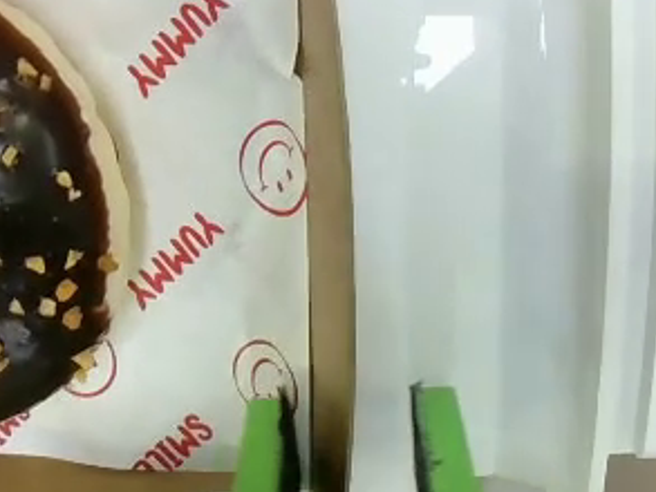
> What's the length of the vector from the point at (424, 233) to the cardboard tray located at (328, 144)? Measure in mm. Return JSON.
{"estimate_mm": 30}
> Report the depth value at the cardboard tray located at (328, 144). Measure in mm. Return JSON.
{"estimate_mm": 143}
> I'd like the distance from the camera to the point at (254, 110). Measure in mm. Return JSON.
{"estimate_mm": 155}
> What's the 3D distance the point at (254, 110) to the point at (148, 372)? Measure in mm. Return JSON.
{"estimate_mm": 62}
> depth from camera for the point at (148, 372)
Measure in mm. Return JSON.
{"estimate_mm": 173}
> Estimate the distance from the camera to the point at (424, 233). Measure in mm. Return JSON.
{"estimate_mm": 160}
> In this picture, how far from the camera is the point at (504, 376)? Measure in mm. Return JSON.
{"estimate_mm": 168}
> Is the point at (341, 204) nearer the camera than the point at (446, 345) is? Return JSON.
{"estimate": true}
